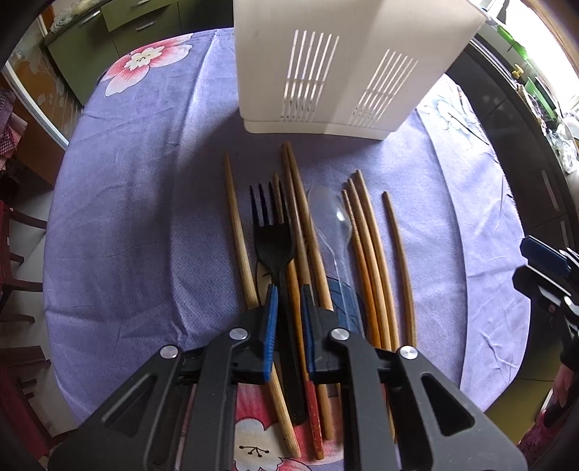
The estimated depth of the black plastic fork near [273, 239] from the camera is 14.5 cm.
The distance from the camera to the white slotted utensil holder near [337, 73] is 10.6 cm.
Between the black plastic fork near [273, 239] and the single wooden chopstick near [237, 232], the distance is 2.4 cm.
From the viewpoint of this photo, the spot at [294, 209] is 15.4 cm away.
In the comparison between the spot at [158, 282] and the spot at [331, 355], the closer to the camera is the spot at [331, 355].
Along the camera's viewing axis, the single wooden chopstick near [237, 232] is 14.4 cm out.
The real-world distance between the white slotted utensil holder near [337, 73] and the purple floral cloth near [145, 217] is approximately 16.4 cm.
